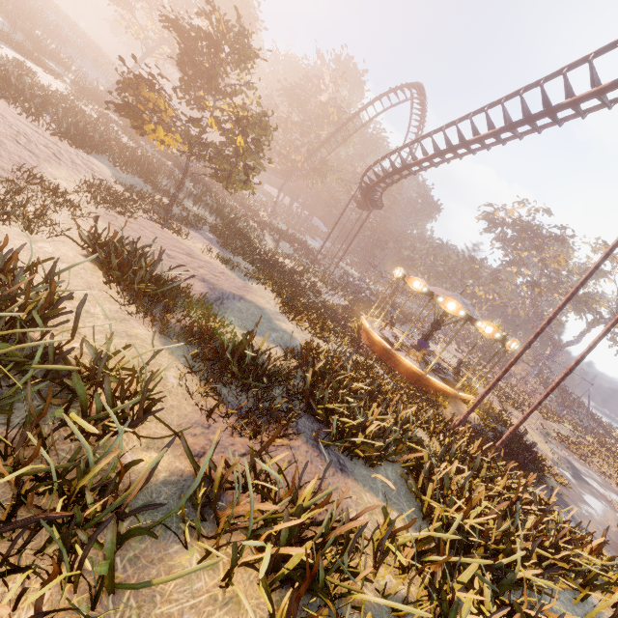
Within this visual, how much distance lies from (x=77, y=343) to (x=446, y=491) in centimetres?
733

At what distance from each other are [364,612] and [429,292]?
13.6 metres

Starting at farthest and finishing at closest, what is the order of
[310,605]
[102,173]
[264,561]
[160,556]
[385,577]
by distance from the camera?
[102,173] → [385,577] → [310,605] → [160,556] → [264,561]

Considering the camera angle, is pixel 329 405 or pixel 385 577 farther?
pixel 329 405

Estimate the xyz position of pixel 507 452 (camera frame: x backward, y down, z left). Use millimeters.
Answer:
(-14555, 6754, -9347)

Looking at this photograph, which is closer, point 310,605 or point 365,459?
point 310,605

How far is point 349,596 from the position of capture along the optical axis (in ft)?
11.4

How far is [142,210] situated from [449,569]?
14654 mm

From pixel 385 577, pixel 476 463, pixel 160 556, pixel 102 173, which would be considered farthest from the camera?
pixel 102 173

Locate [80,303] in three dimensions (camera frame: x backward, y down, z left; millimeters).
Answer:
(-4230, -73, 3127)

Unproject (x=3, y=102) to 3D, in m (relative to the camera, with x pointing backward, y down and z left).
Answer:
(-11.32, -7.55, 11.20)

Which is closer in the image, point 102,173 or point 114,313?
point 114,313

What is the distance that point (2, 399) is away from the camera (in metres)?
3.33

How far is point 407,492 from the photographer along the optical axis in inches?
250

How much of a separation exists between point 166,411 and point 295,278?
1786cm

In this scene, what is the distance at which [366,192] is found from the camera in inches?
1027

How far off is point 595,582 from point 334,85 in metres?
51.6

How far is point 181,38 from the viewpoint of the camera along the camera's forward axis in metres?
10.0

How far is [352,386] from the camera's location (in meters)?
8.45

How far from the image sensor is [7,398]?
144 inches

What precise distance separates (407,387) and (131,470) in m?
13.2

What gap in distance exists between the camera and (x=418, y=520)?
19.0 feet

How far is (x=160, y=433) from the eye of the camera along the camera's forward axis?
174 inches
